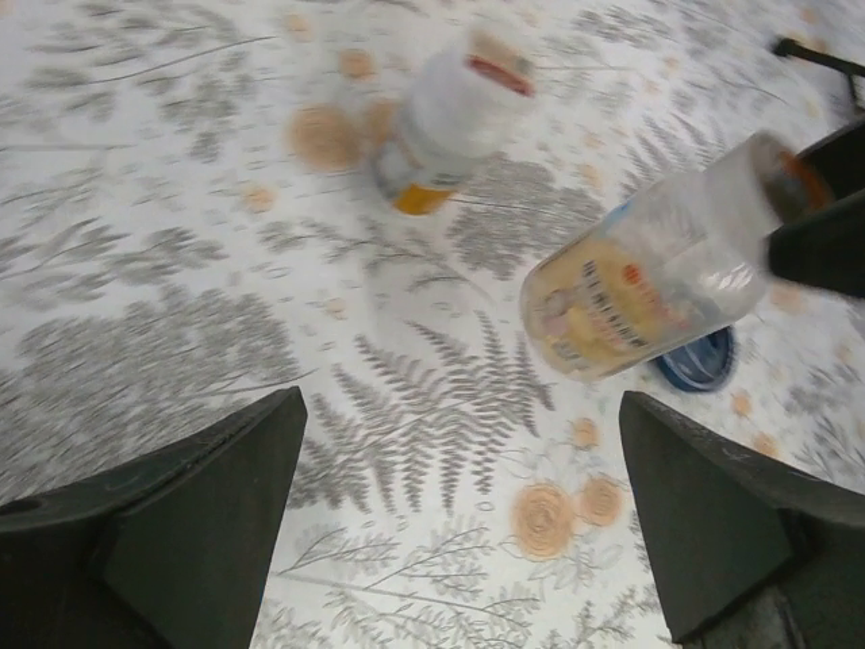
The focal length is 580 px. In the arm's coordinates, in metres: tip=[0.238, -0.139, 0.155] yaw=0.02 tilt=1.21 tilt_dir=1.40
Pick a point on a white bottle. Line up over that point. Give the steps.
White bottle: at (466, 102)
Where the gripper would land: (328, 449)
Error right in the picture ≈ 0.024 m
Error up in the picture ≈ 0.130 m
Picture right, in the arm's axes = (cos(yaw), sin(yaw)) = (cos(0.02), sin(0.02)) = (1.000, 0.020)
Picture up, in the arm's axes = (-sin(yaw), cos(yaw)) = (-0.020, 1.000)
Move = error right × picture right + error up × picture up = 0.024 × (1.000, 0.020) + 0.130 × (-0.020, 1.000) = (0.021, 0.130) m
Target = tip + move = (0.238, -0.139) + (0.021, 0.130) = (0.259, -0.009) m
Distance to move = √(0.021² + 0.130²) = 0.132 m
Lined up to begin with (within 0.02 m)? 0.132 ≥ 0.02, so no
